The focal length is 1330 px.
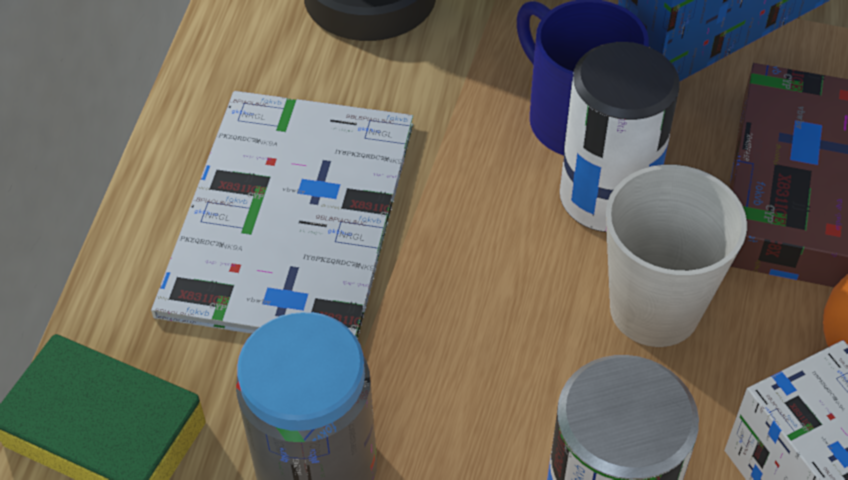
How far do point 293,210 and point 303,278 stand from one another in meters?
0.058

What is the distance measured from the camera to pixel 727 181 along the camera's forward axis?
931mm

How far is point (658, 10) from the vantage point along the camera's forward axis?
0.925 m

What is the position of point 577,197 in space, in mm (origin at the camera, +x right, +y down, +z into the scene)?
(102, -28, 887)

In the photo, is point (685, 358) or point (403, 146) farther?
point (403, 146)

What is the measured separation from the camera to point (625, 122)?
81.2 centimetres

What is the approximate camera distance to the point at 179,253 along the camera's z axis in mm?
887

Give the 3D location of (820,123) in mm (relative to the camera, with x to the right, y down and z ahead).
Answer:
(273, -80, 915)

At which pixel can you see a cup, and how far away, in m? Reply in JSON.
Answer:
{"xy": [670, 237], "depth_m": 0.854}

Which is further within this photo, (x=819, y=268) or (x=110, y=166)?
(x=110, y=166)

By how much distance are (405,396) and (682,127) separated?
0.298 m

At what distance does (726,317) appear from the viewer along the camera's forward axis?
0.863m

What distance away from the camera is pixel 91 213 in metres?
1.333

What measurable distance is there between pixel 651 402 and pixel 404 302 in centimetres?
22.2

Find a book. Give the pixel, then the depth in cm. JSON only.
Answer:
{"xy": [286, 215], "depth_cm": 90.5}

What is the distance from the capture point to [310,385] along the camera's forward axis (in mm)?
694

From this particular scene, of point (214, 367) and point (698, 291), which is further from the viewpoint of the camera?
point (214, 367)

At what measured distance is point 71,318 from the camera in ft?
2.848

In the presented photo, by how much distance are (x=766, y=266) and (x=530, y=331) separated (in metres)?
0.163
